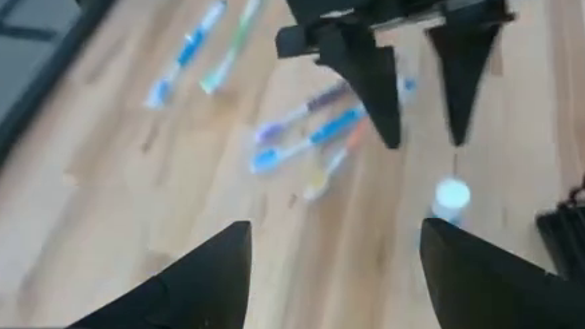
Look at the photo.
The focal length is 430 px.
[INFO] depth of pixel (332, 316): 34.0cm.
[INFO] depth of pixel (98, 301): 36.5cm.
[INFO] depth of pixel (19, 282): 38.1cm.
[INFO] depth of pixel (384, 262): 35.8cm.
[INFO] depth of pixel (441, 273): 9.3cm.
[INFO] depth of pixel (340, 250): 36.7cm.
